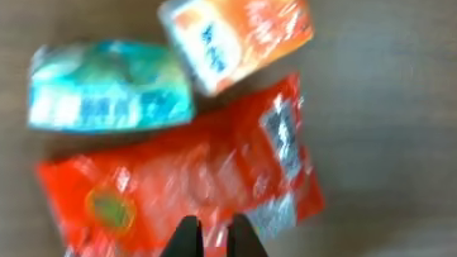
Query: In a frame centered on the teal pack at (110, 84) with image x pointing right, is the x coordinate of the orange pack at (237, 22) positive or negative?
a) positive
b) negative
Result: a) positive
Query: Is a rightward move in the image the correct choice for getting from the teal pack at (110, 84) to the orange pack at (237, 22)?
a) no
b) yes
Result: b) yes
Query: If each object's y is its pixel distance from the top edge of the image, which is nearer zero, the teal pack at (110, 84) or the orange pack at (237, 22)?
a) the orange pack
b) the teal pack
Result: a) the orange pack
Query: After a quarter turn clockwise of the image, which of the teal pack at (110, 84) or the orange pack at (237, 22) lies closer to the left edge?
a) the teal pack
b) the orange pack
Result: a) the teal pack
